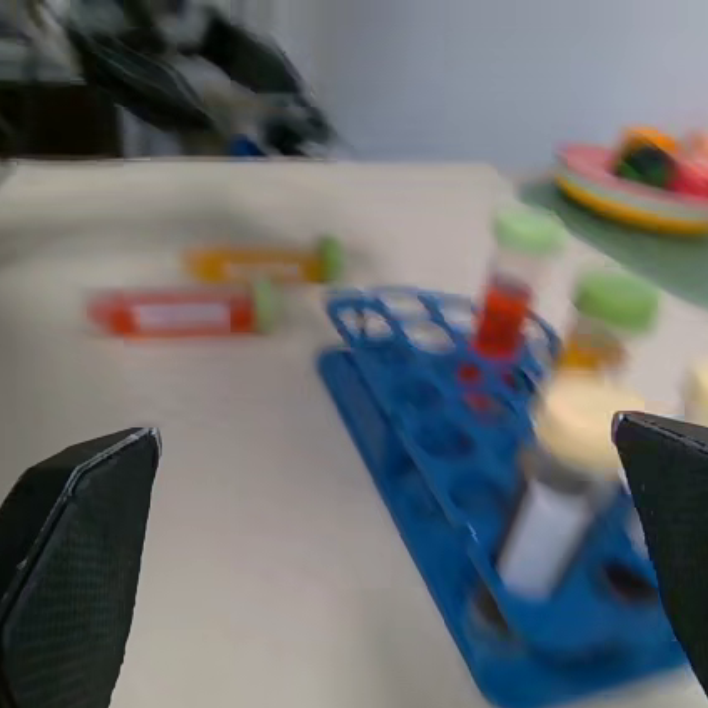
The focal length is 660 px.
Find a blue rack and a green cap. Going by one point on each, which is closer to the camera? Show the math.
Blue rack: pixel (434, 416), depth ≈ 30.4 cm
Green cap: pixel (616, 299), depth ≈ 26.4 cm
Compare the depths: 26.4 < 30.4
Closer: green cap
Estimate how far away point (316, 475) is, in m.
0.330
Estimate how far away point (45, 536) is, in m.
0.064
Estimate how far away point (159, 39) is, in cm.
30.3
